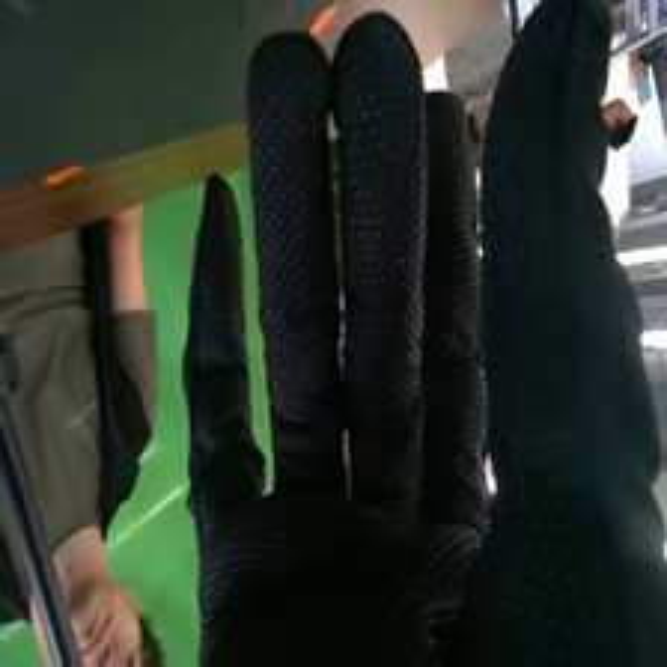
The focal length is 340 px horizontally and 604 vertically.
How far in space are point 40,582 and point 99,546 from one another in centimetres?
43.7

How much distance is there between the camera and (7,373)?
1.068 feet

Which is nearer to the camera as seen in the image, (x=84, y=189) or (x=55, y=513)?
(x=84, y=189)

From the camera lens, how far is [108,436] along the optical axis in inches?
27.54

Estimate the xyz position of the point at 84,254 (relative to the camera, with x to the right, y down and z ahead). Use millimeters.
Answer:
(-509, -87, 673)

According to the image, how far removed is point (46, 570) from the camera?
0.339m

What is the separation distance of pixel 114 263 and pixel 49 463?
0.794 feet

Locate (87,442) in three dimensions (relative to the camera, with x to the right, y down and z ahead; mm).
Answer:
(-502, 126, 672)

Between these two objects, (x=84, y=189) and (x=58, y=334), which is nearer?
(x=84, y=189)

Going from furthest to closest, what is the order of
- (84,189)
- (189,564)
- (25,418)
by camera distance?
(189,564) → (25,418) → (84,189)

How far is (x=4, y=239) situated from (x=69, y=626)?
23.1 centimetres

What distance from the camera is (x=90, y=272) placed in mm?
682

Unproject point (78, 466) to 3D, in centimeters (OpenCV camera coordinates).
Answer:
(-51.3, 15.1, 66.3)

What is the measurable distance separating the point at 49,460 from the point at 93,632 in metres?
0.213

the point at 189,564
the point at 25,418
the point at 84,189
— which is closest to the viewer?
the point at 84,189

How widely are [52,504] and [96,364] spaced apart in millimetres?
163

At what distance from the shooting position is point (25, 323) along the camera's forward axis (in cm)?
60.2

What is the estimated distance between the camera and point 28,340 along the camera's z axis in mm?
605

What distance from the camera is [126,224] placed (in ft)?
2.289

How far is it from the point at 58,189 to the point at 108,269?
1.619 ft

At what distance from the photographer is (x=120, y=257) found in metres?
0.694

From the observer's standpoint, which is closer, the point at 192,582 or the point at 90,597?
the point at 90,597

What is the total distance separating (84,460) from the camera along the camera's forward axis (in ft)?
2.199
